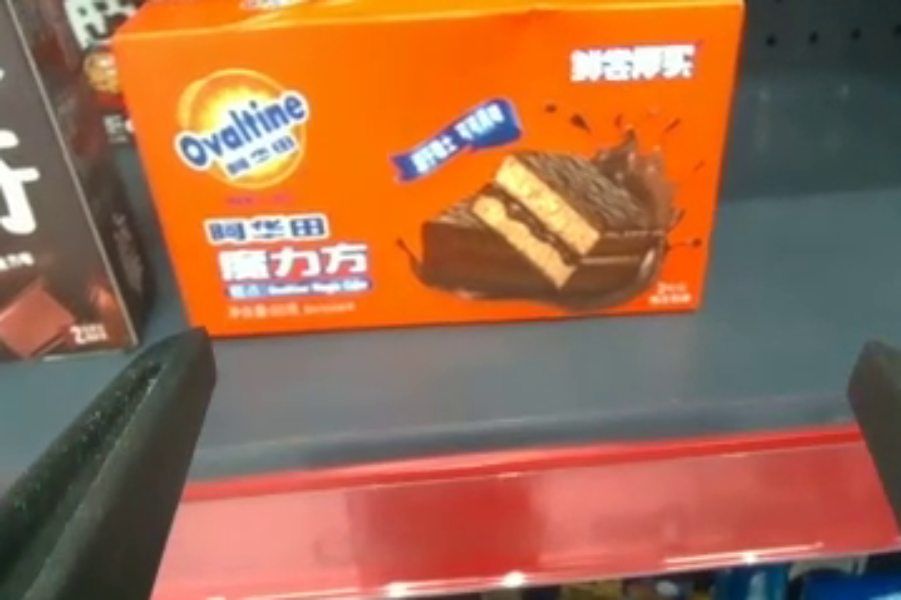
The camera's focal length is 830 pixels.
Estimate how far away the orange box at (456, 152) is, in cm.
24.9
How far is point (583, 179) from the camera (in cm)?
25.4
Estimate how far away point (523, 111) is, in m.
0.240
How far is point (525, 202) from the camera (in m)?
0.258
